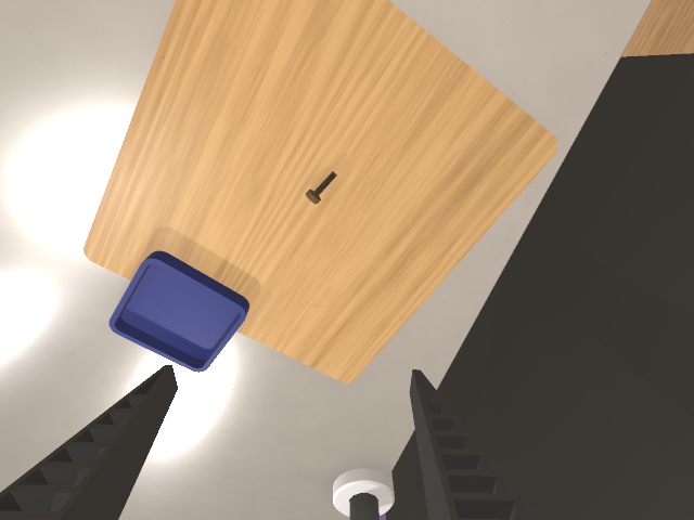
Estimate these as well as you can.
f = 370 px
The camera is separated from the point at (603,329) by 0.619 m.
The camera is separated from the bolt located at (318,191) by 0.343 m.
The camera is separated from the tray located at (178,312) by 0.410 m.
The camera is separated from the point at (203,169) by 0.343 m.
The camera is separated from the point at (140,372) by 0.454 m.
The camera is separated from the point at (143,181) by 0.348 m.
